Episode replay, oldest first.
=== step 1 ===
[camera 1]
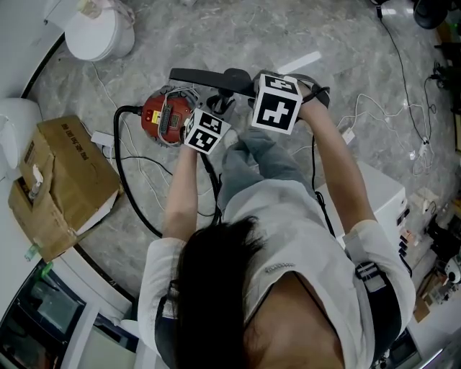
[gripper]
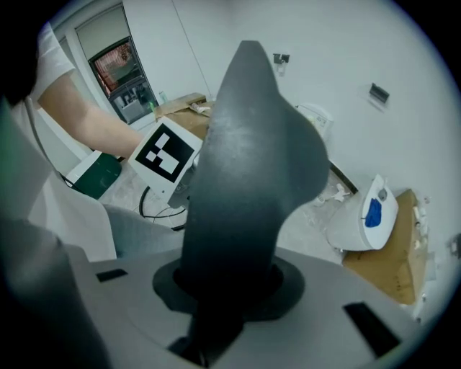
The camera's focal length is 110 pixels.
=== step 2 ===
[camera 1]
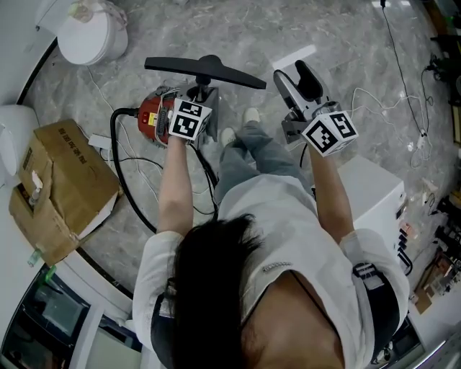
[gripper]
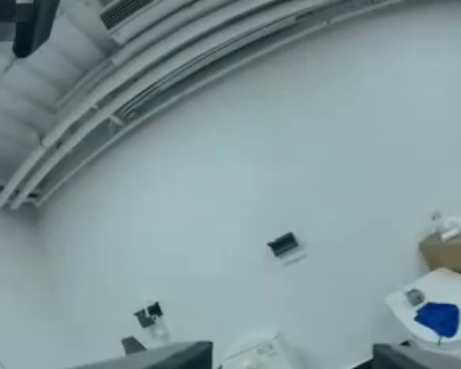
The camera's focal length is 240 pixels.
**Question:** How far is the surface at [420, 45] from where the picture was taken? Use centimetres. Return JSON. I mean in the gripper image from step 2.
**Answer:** {"answer_cm": 146.8}

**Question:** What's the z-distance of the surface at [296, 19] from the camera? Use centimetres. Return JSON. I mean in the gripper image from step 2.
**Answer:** {"answer_cm": 177.8}

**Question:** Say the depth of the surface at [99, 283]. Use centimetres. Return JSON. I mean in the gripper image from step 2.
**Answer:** {"answer_cm": 187.5}

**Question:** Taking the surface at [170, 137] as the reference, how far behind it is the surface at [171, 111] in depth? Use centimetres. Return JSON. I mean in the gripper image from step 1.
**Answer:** {"answer_cm": 68.7}

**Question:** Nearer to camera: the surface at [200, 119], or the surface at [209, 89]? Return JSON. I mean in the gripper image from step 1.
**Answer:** {"answer": "surface at [200, 119]"}

